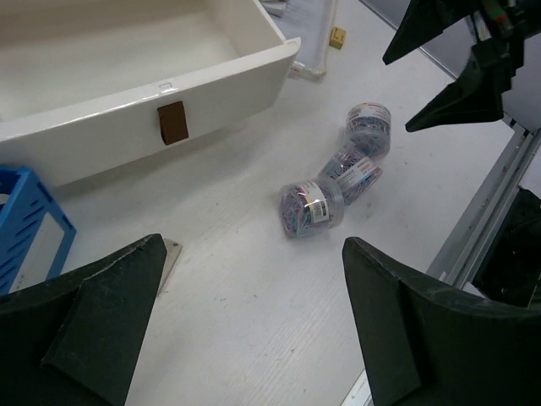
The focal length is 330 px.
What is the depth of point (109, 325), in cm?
10.0
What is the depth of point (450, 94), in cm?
27.4
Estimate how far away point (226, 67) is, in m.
0.263
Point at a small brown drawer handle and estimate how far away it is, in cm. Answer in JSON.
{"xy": [173, 126], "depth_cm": 26.7}
